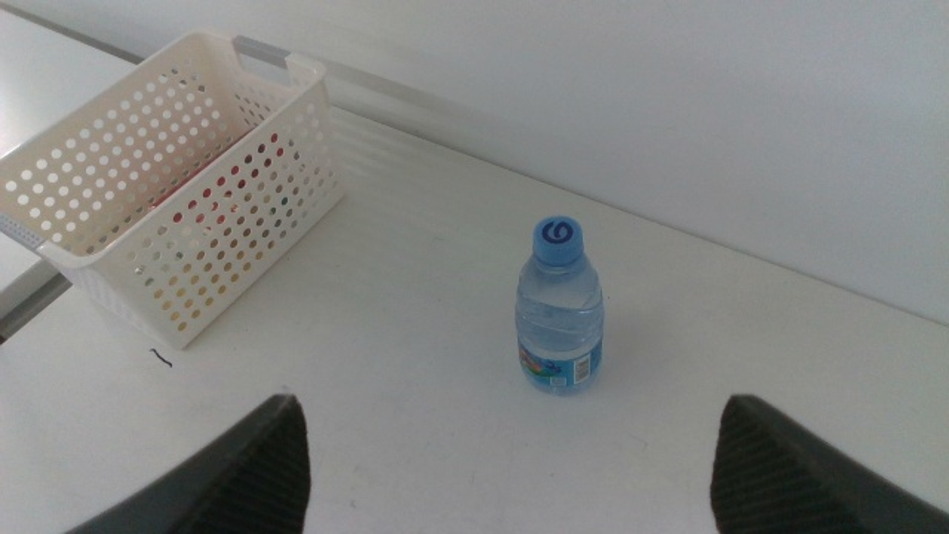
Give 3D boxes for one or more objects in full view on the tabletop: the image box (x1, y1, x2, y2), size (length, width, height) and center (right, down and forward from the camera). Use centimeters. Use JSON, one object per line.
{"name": "clear plastic water bottle", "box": [516, 217, 604, 395], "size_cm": [5.9, 4.2, 17.5], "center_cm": [6.0, 4.1, 47.4]}

